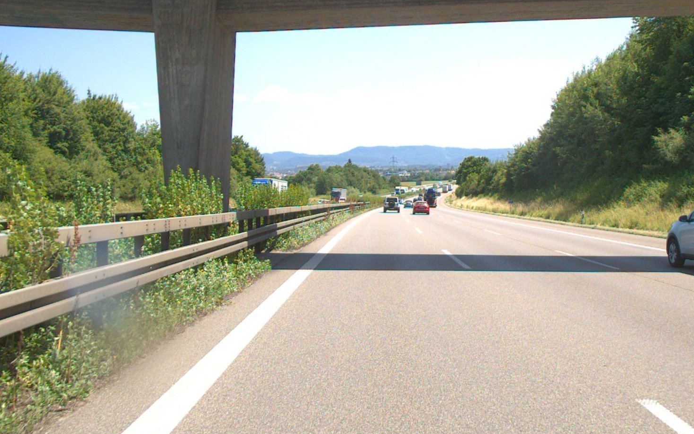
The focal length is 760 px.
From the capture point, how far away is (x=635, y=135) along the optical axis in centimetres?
6362

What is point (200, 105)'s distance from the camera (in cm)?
1719

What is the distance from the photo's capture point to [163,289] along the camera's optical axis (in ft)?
32.8

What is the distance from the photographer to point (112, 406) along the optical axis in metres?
5.80

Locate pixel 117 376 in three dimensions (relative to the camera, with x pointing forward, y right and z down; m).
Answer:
(6.64, -1.94, 1.28)

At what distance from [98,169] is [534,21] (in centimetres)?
5881

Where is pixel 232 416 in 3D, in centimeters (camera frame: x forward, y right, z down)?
(555, -81, 135)

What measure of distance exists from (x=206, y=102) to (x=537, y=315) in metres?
9.77

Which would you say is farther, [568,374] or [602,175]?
[602,175]

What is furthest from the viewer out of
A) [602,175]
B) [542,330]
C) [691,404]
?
[602,175]

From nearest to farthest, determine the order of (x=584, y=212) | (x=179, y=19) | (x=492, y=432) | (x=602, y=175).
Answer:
1. (x=492, y=432)
2. (x=179, y=19)
3. (x=584, y=212)
4. (x=602, y=175)

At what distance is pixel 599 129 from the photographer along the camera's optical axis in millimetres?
68803

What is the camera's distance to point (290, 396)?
6088 millimetres

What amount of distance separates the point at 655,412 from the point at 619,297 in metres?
7.10

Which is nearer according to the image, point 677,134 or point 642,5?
point 642,5

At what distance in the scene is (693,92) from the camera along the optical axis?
5394cm

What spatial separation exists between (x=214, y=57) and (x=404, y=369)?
40.7 ft

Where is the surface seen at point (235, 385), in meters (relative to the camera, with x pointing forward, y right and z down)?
(6.45, -0.92, 1.33)

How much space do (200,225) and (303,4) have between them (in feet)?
23.3

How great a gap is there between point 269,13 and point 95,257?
30.3 ft

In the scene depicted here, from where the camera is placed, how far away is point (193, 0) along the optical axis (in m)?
17.3

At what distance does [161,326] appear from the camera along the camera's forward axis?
8.37 m
